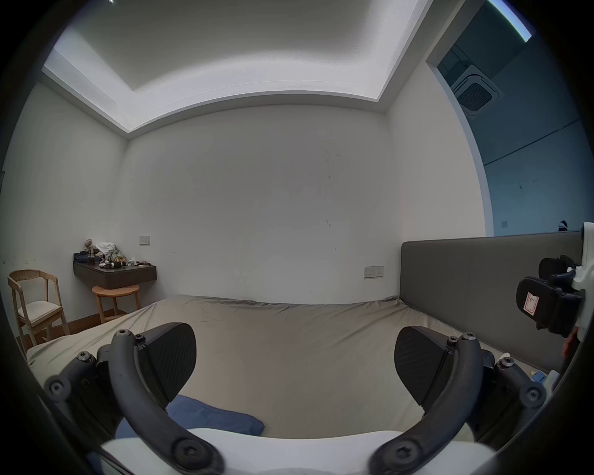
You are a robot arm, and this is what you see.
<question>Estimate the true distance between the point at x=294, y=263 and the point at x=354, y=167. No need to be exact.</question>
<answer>0.97 m.</answer>
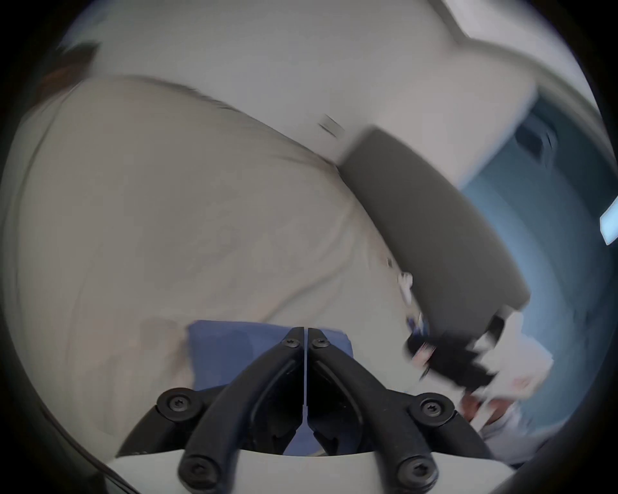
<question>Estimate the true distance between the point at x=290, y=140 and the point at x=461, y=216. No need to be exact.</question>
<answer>1.15 m.</answer>
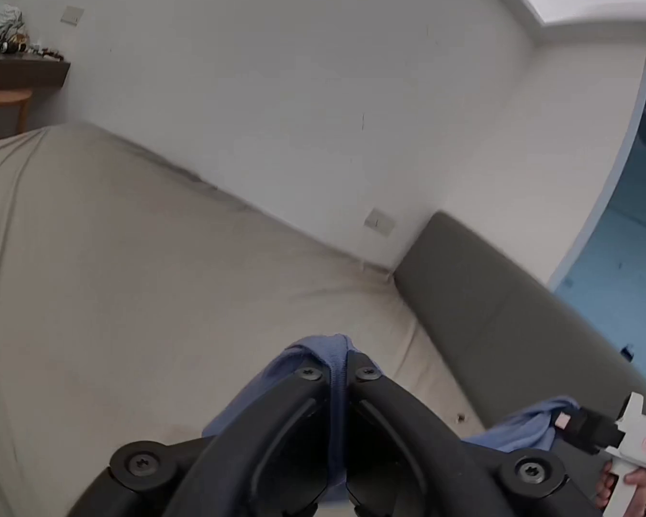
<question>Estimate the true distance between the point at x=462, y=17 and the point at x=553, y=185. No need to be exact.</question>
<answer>1.05 m.</answer>
